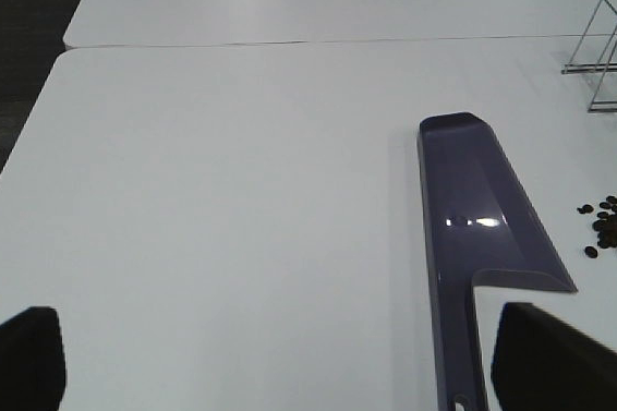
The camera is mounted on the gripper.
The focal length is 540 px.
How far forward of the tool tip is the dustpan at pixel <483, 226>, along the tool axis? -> 31.3 cm.
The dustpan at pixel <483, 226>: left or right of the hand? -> Confirmed: right.
